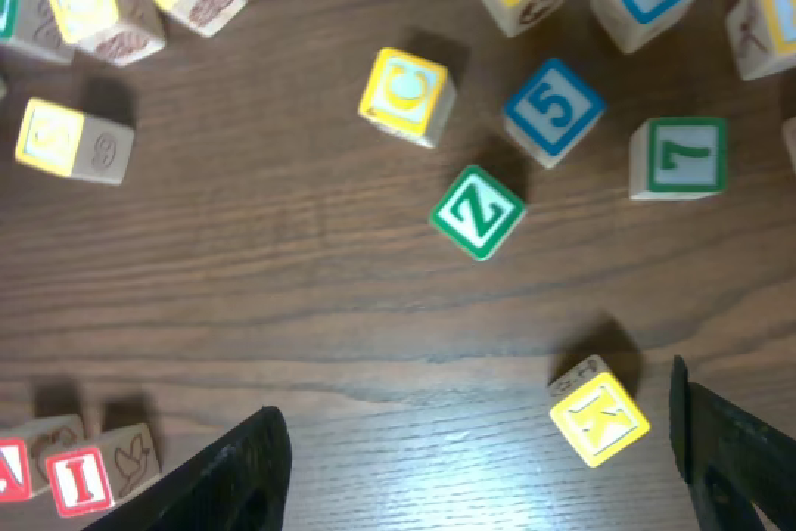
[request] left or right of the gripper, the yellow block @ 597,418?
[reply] Hmm, right.
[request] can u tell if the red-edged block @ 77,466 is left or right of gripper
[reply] Easy: left.
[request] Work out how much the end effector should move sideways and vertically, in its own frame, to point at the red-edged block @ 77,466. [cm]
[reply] The gripper should go 18.4 centimeters left and 10.9 centimeters down.
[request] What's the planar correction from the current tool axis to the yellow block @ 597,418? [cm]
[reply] In gripper coordinates, pointing the fingers straight at the yellow block @ 597,418 calls for a shift of 5.3 centimeters right and 6.7 centimeters down.
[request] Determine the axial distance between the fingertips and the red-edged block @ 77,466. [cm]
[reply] I'd say 9.0 centimeters.
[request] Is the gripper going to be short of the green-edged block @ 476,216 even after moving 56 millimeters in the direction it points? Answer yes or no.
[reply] Yes
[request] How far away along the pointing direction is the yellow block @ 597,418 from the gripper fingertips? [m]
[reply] Roughly 0.080 meters.
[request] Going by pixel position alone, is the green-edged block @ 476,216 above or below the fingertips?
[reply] The green-edged block @ 476,216 appears above the fingertips in the image.
